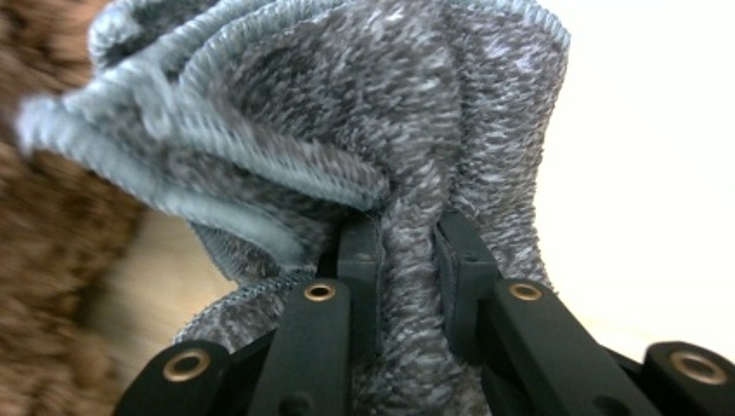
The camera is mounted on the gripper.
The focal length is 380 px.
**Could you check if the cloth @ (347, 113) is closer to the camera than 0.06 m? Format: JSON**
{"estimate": false}

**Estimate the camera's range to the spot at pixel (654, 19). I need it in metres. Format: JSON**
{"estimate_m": 0.154}

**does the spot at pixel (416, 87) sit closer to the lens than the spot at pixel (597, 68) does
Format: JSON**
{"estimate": true}

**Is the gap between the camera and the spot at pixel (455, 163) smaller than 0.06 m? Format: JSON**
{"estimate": false}

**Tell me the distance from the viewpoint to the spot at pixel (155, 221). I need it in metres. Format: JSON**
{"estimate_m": 0.137}

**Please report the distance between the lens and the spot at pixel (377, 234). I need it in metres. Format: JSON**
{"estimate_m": 0.088}

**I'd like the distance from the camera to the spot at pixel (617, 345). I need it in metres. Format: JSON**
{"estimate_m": 0.123}

